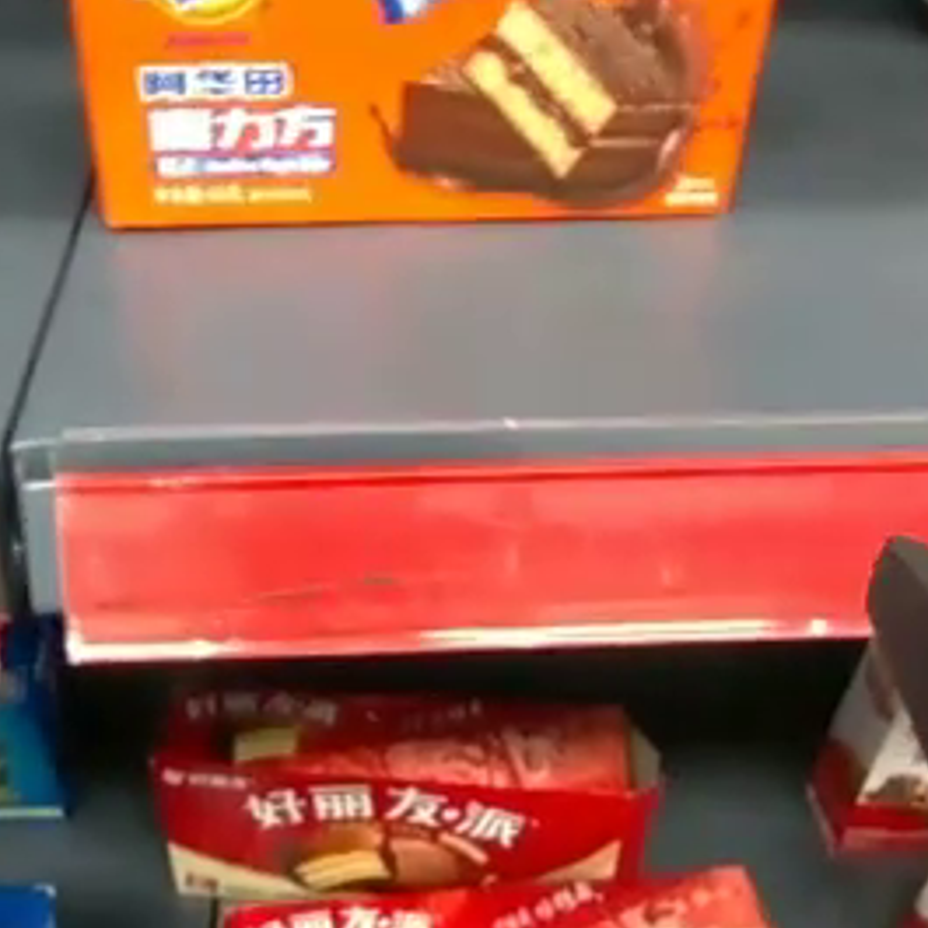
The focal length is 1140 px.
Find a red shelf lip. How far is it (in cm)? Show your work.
Pixel: (453, 558)
Edges: (769, 455), (775, 633)
Span in the image = sqrt((775 - 769)^2 + (633 - 455)^2) = 178 px
Actual span ≈ 3.5 cm
Distance from the camera = focal length * actual span / span in the image = 1140 * 3.5 / 178 = 22.4 cm
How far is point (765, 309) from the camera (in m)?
0.25
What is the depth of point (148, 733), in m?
0.63
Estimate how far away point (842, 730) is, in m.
0.57
